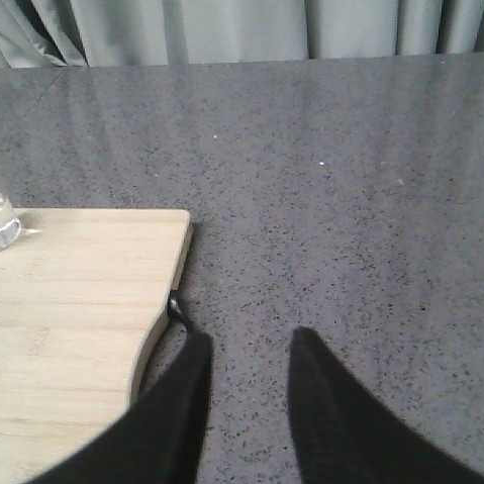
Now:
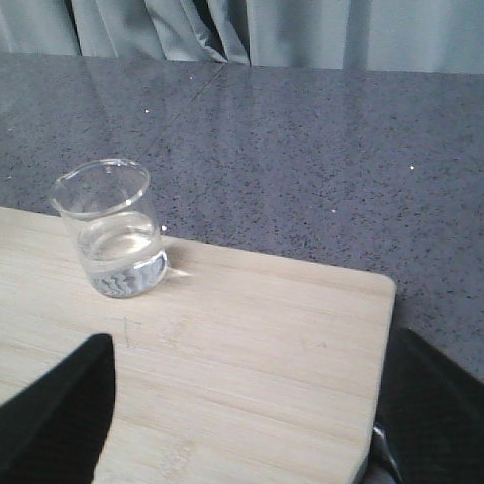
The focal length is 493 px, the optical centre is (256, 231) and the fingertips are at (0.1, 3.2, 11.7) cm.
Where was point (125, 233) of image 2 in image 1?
out of view
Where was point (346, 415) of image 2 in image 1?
[151, 293]
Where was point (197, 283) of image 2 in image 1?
[46, 236]
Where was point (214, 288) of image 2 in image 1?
[59, 237]
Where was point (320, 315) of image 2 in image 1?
[137, 241]
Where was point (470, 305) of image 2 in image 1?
[244, 222]
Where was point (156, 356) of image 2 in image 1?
[17, 285]
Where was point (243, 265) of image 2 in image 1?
[80, 218]
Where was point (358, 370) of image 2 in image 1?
[160, 267]
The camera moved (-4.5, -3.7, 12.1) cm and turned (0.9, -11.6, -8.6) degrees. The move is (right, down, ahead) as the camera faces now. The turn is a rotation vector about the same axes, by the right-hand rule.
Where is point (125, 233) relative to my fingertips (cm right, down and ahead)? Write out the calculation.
Same point in image 1: out of view, so can't triangulate
Estimated depth: about 24.5 cm
Right of the camera = (x - centre x) * depth / focal length = (125 - 256) * 24.5 / 493 = -6.5 cm
Down from the camera = (y - centre y) * depth / focal length = (233 - 231) * 24.5 / 493 = 0.1 cm
From the fingertips = (right, down, depth) - fingertips = (-6.5, 0.1, 24.5) - (0.1, 3.2, 11.7) = (-6.6, -3.1, 12.8) cm
Between the fingers? no
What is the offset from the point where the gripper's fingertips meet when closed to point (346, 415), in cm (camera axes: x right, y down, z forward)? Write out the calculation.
Same point in image 1: (151, 293)
Lens distortion: small
Corrected for the turn = (151, 293) rotated by (-0.9, 11.6, 8.6) degrees = (243, 291)
Disparity in y = 291 - 415 = -124 px
Pixels from centre = 291 - 231 = 60 px
Depth = (focal length * move down - pixels from centre * move ahead) / disparity = (493 * (-3.7) - 60 * 12.1) / (-124) = (-1824.1 - 726) / (-124) = -2550.1 / (-124) = 20.6 cm
Right of the camera = (x - centre x) * depth / focal length = (346 - 256) * 20.6 / 493 = 3.8 cm
Down from the camera = (y - centre y) * depth / focal length = (415 - 231) * 20.6 / 493 = 7.7 cm
From the fingertips = (right, down, depth) - fingertips = (3.8, 7.7, 20.6) - (0.1, 3.2, 11.7) = (3.7, 4.5, 8.9) cm
Between the fingers? no
